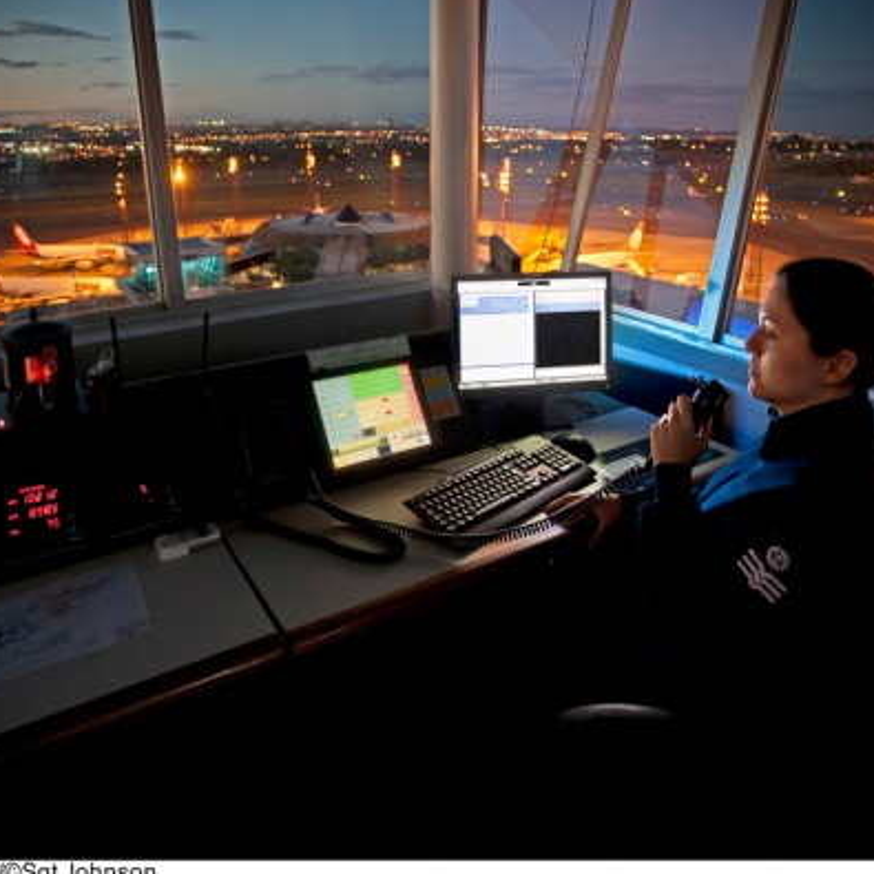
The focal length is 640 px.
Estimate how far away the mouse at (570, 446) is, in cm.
194.5
